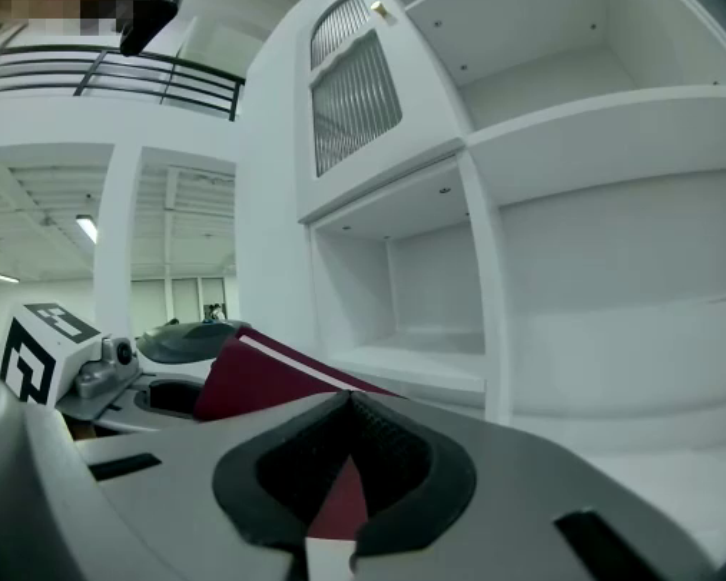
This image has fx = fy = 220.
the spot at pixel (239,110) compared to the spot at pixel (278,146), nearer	the spot at pixel (278,146)
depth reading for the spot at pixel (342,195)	11.8 in
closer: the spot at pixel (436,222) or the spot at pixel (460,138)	the spot at pixel (460,138)
